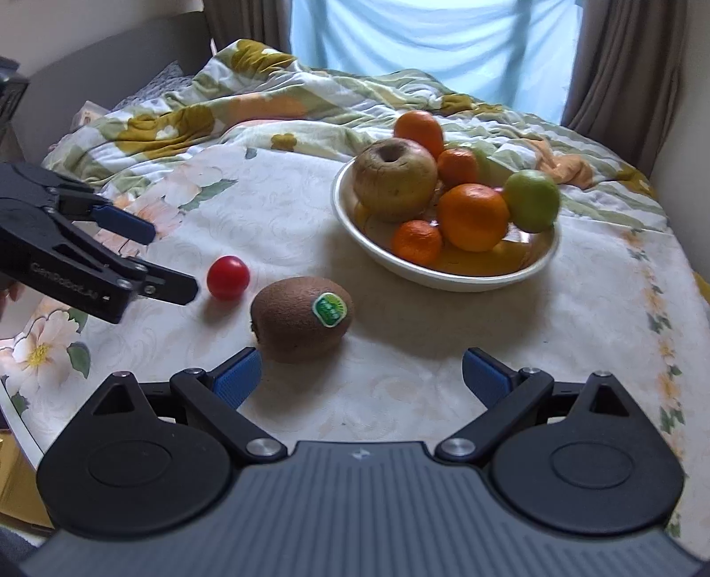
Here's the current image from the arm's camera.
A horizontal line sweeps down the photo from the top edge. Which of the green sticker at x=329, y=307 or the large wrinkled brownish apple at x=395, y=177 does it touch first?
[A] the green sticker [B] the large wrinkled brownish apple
[B] the large wrinkled brownish apple
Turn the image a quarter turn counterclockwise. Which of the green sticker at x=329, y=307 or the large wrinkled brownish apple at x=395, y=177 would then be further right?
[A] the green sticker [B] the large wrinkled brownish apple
[A] the green sticker
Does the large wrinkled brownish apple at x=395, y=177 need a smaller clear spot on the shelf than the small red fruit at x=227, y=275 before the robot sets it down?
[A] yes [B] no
[B] no
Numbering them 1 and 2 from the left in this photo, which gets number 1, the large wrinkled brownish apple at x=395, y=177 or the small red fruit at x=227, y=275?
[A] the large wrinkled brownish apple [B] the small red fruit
[B] the small red fruit
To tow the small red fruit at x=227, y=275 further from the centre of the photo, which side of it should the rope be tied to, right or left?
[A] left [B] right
[A] left
